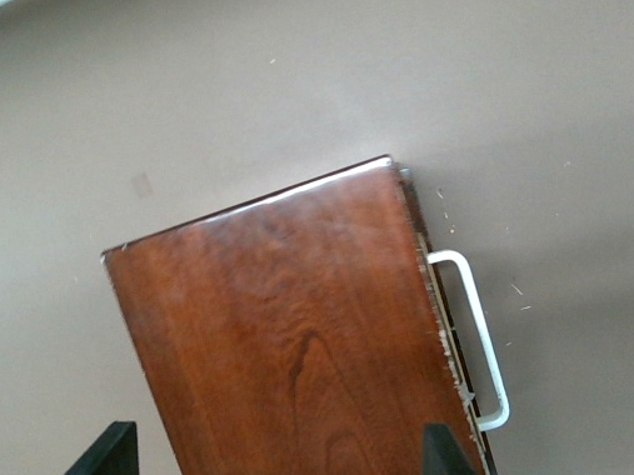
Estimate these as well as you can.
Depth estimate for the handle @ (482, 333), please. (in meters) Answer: around 0.420 m
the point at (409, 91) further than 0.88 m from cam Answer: no
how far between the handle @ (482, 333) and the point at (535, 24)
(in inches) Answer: around 13.3 in
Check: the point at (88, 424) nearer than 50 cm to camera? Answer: no
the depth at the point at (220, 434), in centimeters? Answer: around 41.3 cm
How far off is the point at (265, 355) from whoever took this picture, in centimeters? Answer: around 39.6 cm
